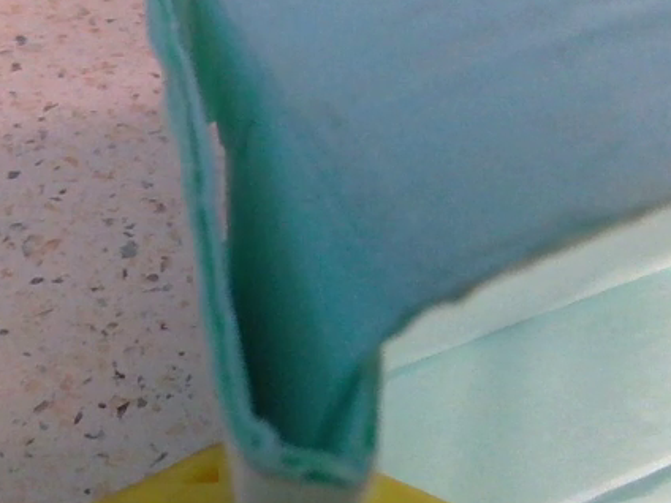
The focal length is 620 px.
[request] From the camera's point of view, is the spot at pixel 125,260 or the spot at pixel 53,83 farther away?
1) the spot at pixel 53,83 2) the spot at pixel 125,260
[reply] 1) the spot at pixel 53,83
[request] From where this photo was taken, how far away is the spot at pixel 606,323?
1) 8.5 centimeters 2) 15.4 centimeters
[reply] 2) 15.4 centimeters
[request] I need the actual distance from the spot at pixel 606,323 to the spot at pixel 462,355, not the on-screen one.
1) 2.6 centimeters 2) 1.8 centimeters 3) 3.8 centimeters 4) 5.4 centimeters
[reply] 3) 3.8 centimeters
